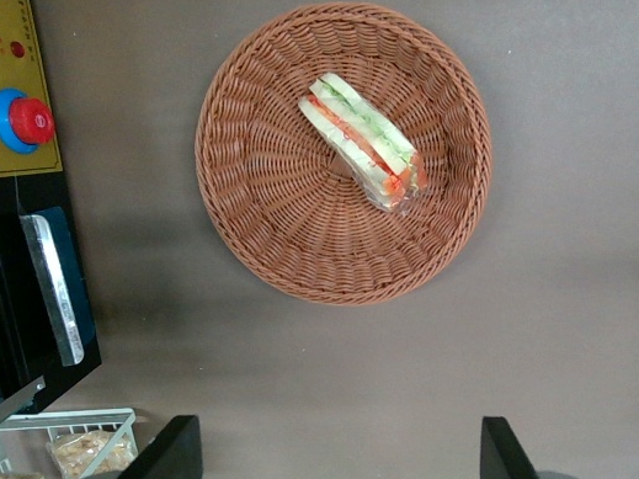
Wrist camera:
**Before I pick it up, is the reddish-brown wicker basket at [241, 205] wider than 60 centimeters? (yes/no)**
no

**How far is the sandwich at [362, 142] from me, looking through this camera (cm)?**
The range from the camera to the sandwich at [362, 142] is 42.0 centimeters.

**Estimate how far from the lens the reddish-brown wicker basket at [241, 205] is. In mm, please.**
The range from the camera to the reddish-brown wicker basket at [241, 205] is 514 millimeters.

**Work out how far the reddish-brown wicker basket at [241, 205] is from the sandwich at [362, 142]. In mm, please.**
In the real scene, the reddish-brown wicker basket at [241, 205] and the sandwich at [362, 142] are separated by 169 millimeters, point to point.

